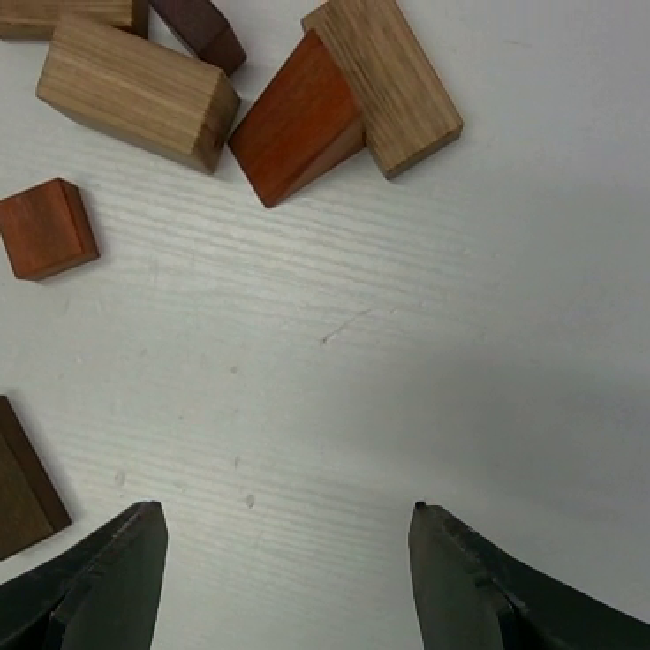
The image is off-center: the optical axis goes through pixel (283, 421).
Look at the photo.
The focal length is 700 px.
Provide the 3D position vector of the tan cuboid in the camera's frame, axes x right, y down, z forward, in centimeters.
-4.9, -10.8, 22.6
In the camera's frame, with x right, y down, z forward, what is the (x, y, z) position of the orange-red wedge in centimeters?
0.3, -9.8, 22.6
